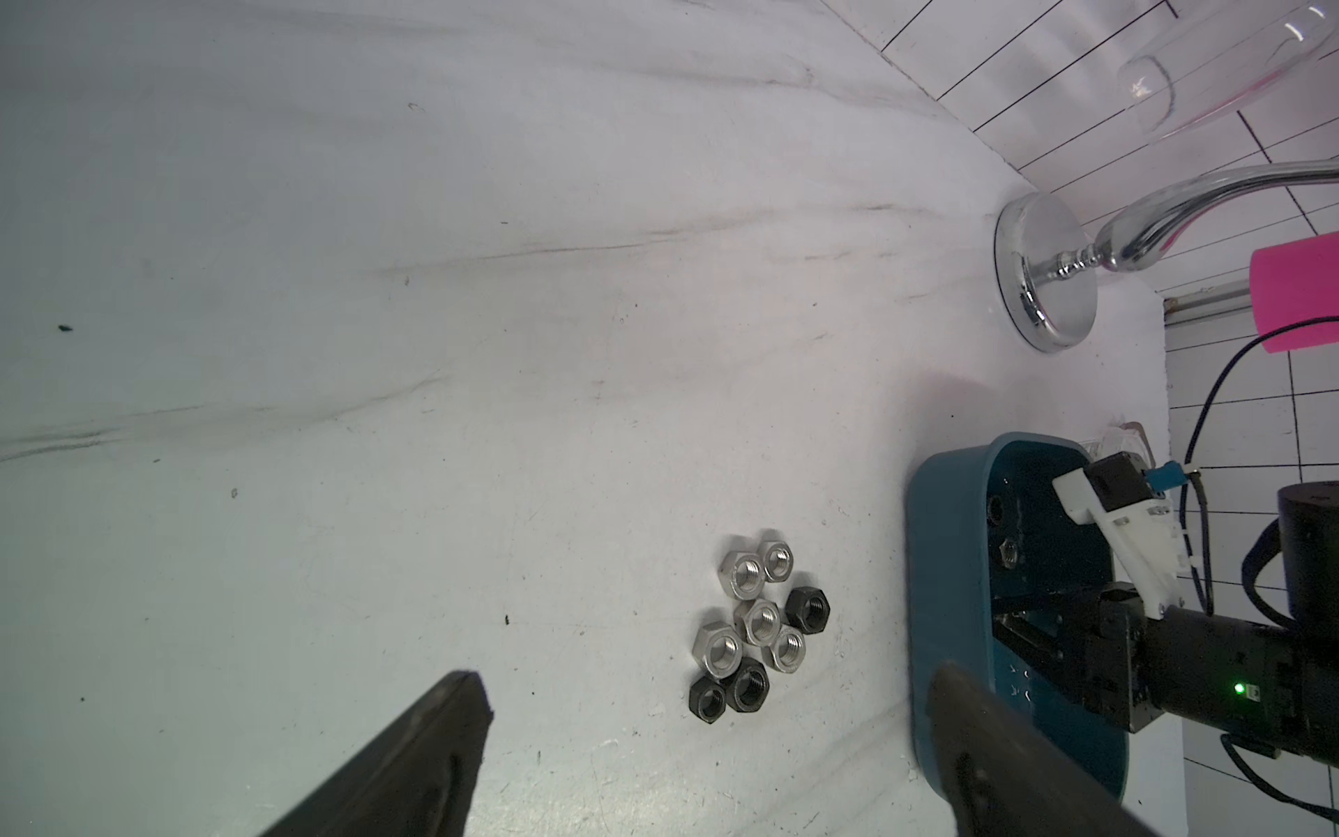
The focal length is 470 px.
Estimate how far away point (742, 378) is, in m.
0.289
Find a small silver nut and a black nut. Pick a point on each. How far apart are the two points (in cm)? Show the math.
Small silver nut: pixel (718, 649), depth ~ 26.1 cm
Black nut: pixel (806, 605), depth ~ 29.2 cm
Gap across the image ~ 5.8 cm
Depth gap = 29.2 - 26.1 = 3.1 cm
Distance = sqrt(gap across the image**2 + depth gap**2) = sqrt(5.8**2 + 3.1**2) = 6.6 cm
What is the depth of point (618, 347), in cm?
25.2
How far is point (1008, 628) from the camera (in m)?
0.317
